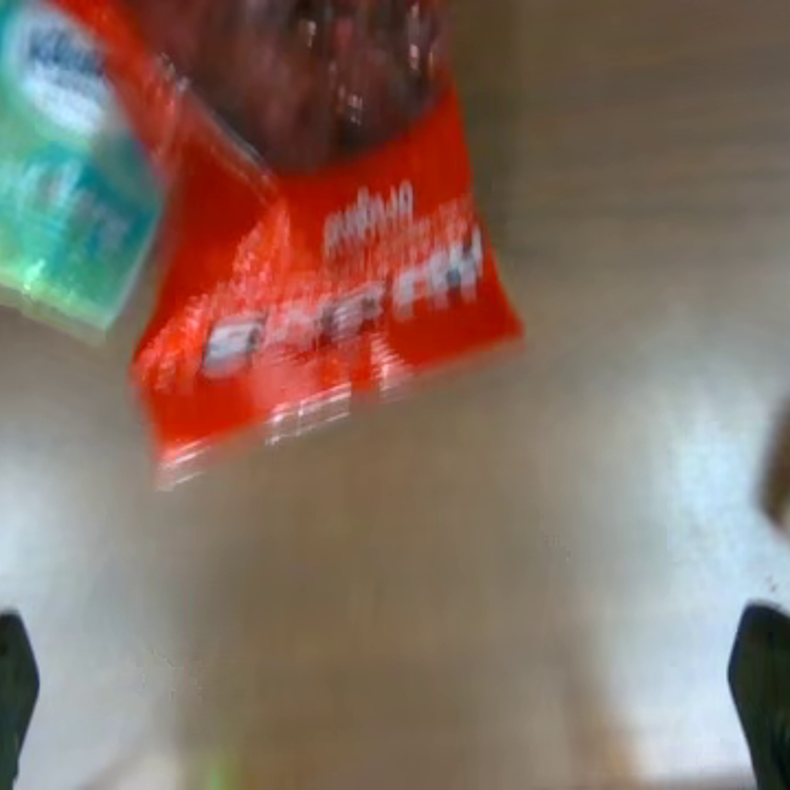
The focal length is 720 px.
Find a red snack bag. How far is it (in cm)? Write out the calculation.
Position in the image: (334, 288)
Endpoints: (166, 225), (463, 149)
Apparent span = sqrt((463 - 166)**2 + (225 - 149)**2) = 307 px
Physical span ~ 7.6 cm
Depth = focal length * physical span / apparent span = 720 * 7.6 / 307 = 17.8 cm
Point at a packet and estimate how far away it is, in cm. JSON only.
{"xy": [47, 196], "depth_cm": 18.0}
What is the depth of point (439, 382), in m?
0.24
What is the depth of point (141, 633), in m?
0.30
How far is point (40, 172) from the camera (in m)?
0.18
